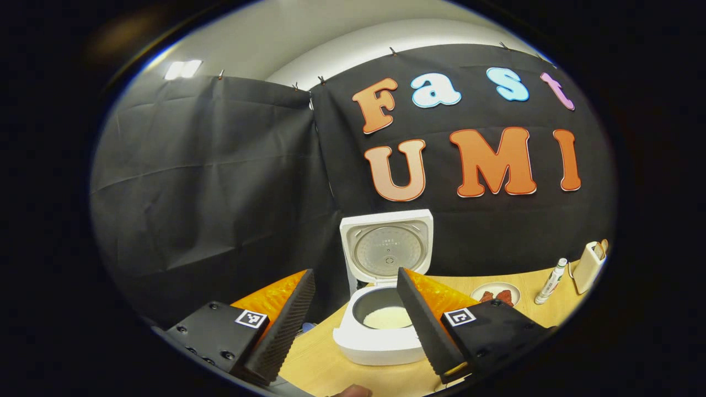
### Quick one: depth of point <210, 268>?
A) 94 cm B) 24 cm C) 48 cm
C) 48 cm

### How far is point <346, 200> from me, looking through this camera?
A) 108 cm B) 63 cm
A) 108 cm

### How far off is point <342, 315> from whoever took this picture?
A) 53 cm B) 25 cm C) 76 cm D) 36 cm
A) 53 cm

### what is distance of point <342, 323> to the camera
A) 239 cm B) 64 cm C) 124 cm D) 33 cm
D) 33 cm

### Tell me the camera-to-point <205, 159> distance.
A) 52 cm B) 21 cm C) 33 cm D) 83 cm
A) 52 cm

